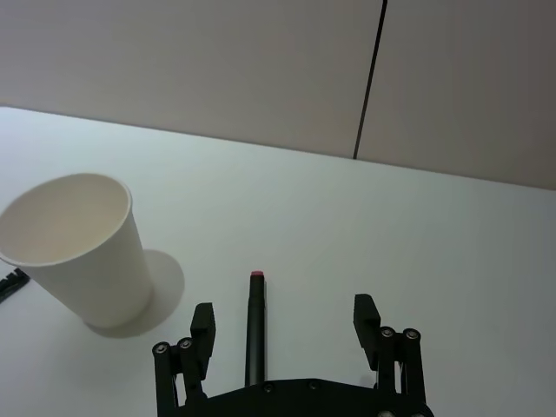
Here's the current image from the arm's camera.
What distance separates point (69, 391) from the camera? 278 millimetres.
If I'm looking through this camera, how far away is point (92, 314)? 283 millimetres.
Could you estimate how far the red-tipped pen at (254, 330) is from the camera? 297 millimetres.
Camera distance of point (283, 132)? 481 millimetres.
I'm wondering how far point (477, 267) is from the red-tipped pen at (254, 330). 249 millimetres.
